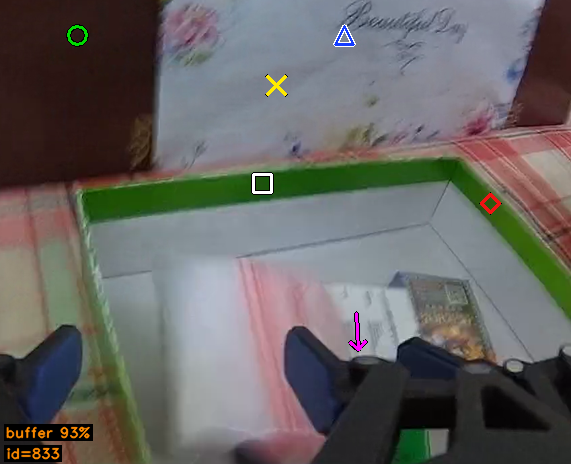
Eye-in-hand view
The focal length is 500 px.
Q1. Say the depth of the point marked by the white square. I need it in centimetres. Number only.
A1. 28.8

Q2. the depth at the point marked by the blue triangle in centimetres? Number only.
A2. 39.6

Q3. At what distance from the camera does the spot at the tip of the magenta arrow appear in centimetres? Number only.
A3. 24.6

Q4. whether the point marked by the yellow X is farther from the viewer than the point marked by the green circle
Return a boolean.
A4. true

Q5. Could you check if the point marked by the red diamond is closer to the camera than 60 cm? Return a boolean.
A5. true

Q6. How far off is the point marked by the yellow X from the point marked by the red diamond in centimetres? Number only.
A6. 19.0

